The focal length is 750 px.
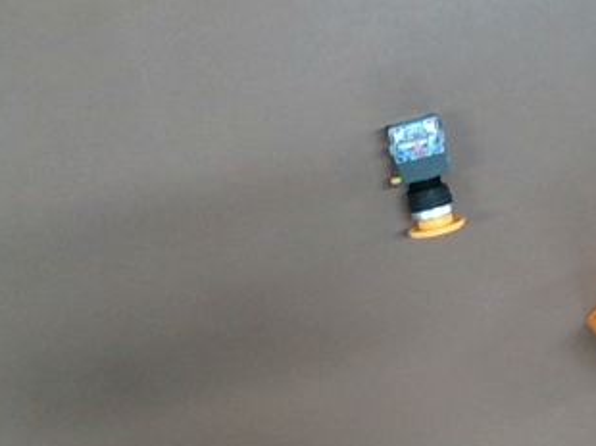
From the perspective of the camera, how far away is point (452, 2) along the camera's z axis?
479 mm

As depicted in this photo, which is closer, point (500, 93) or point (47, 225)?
point (500, 93)

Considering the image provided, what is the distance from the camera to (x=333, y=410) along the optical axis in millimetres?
544

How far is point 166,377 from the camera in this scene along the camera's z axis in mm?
545

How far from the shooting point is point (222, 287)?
1.736ft

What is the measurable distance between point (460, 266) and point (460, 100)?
0.11 metres

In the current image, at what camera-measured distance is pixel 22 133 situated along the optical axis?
51.5cm

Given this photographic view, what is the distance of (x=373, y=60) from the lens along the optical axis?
490 mm

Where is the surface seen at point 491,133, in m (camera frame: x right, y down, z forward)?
(0.130, -0.060, 0.495)

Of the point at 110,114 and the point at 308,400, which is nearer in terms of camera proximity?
the point at 110,114

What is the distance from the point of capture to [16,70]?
50.7 centimetres

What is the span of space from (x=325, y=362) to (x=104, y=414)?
16.8cm

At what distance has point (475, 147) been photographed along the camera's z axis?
1.631 ft

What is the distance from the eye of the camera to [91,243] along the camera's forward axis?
1.733 ft

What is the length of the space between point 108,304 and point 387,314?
198 mm

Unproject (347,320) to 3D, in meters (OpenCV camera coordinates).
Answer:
(0.036, 0.069, 0.528)

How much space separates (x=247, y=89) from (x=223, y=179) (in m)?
0.06

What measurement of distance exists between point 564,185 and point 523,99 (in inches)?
2.60

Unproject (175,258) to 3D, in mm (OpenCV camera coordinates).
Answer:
(-84, 25, 527)

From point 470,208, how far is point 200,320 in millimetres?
205
